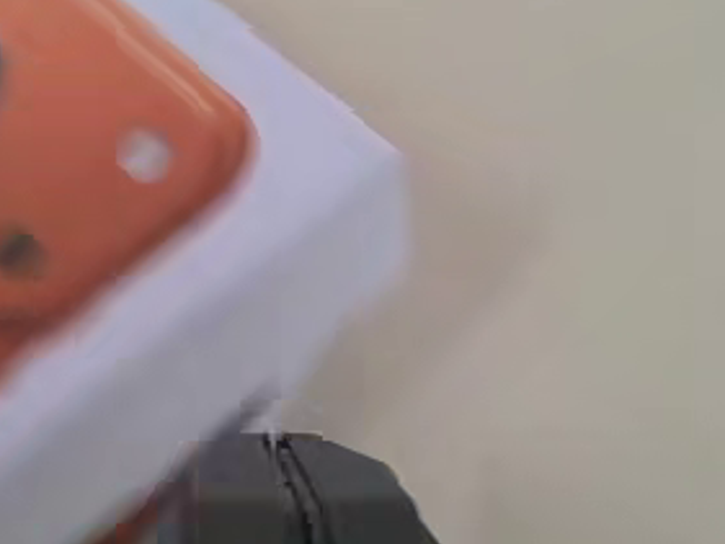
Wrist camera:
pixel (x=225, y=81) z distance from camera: 13.4 cm
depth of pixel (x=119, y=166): 12.7 cm
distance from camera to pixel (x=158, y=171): 12.7 cm
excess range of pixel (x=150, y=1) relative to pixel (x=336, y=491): 6.6 cm
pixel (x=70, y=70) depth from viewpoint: 13.5 cm
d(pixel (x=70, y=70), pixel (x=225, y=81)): 2.1 cm
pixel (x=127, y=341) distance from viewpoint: 11.6 cm
